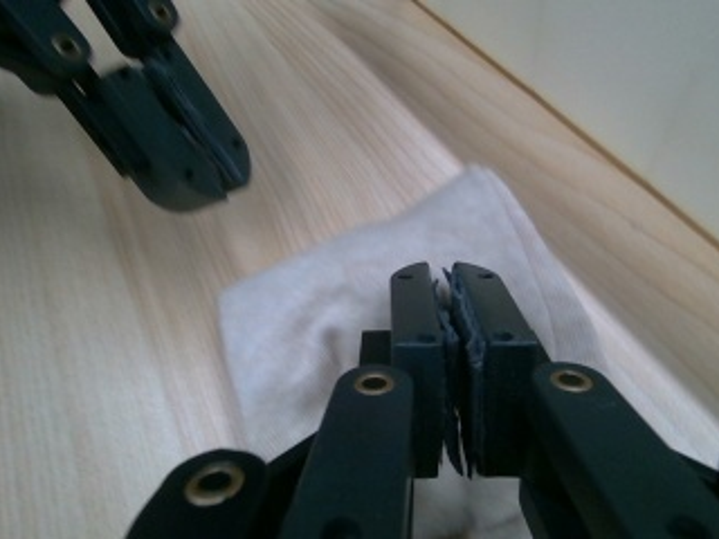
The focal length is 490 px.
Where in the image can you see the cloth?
(374, 281)

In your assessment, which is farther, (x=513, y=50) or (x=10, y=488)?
(x=513, y=50)

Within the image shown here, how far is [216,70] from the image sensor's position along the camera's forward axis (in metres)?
0.224

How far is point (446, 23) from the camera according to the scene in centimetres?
21.4

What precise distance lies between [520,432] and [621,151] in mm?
126

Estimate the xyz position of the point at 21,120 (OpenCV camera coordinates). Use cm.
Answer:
(-14.6, -6.5, 22.4)

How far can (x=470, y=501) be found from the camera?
0.310ft

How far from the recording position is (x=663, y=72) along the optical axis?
0.410ft

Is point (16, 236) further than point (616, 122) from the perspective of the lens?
Yes

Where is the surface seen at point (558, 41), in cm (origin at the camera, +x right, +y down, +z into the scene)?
(6.6, -7.5, 15.6)

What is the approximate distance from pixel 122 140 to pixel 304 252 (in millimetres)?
59

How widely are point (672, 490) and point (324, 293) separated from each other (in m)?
0.092

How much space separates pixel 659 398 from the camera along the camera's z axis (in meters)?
0.123

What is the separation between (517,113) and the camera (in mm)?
184

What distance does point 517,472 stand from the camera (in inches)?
2.75

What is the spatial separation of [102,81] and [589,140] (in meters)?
0.151

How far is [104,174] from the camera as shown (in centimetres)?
19.8

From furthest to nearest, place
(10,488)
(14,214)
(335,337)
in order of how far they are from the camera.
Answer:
(14,214) → (10,488) → (335,337)
